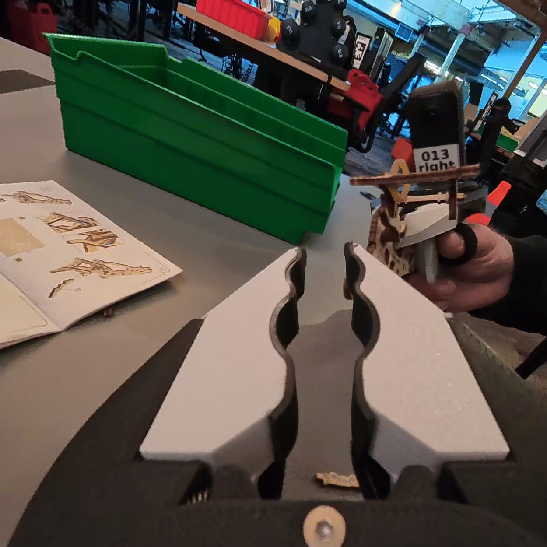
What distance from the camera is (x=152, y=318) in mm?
257

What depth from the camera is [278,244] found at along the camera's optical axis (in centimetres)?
39.5

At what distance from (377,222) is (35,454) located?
190mm

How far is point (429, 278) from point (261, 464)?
20.5 cm

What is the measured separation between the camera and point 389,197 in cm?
17.7

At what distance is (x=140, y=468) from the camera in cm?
6.4

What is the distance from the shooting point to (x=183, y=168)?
0.387 meters

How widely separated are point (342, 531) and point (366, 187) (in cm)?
70.3

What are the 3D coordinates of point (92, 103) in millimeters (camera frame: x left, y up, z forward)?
(165, 161, 375)

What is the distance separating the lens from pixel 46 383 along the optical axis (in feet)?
0.662

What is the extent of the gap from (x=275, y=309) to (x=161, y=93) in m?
0.319

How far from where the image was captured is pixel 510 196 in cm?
223.4

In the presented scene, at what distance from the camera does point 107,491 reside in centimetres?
6.1

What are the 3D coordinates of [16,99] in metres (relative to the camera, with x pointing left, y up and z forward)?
(0.294, 0.205, 0.481)

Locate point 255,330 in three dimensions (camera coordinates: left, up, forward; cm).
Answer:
(0.3, -1.5, 9.2)

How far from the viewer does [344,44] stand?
5.542 ft
